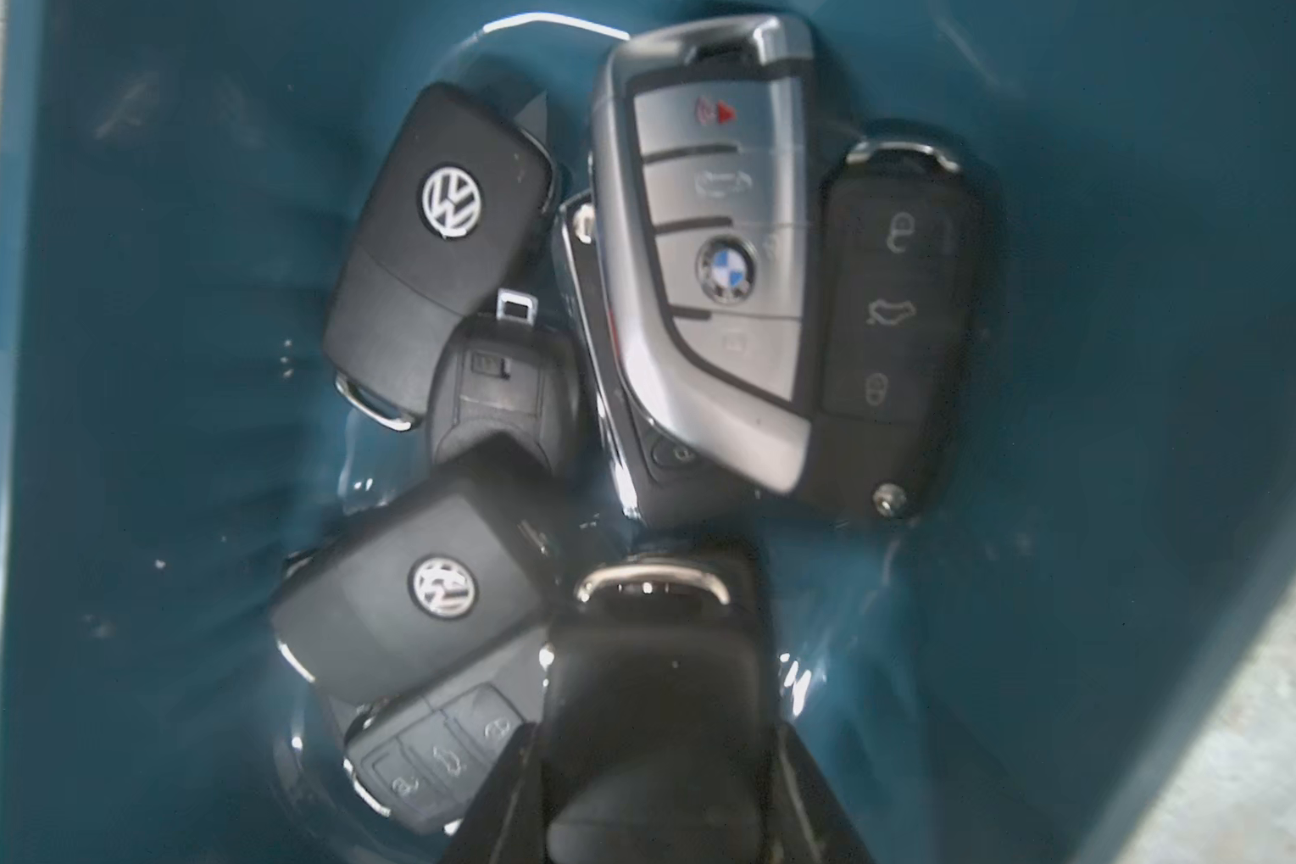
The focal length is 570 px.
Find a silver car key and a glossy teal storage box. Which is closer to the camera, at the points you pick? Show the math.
Silver car key: pixel (699, 112), depth ≈ 10.0 cm
Glossy teal storage box: pixel (1174, 52), depth ≈ 6.8 cm
Comparison: 6.8 < 10.0
Closer to the camera: glossy teal storage box
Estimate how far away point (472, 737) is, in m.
0.127
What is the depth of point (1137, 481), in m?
0.081
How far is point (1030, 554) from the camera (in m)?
0.097
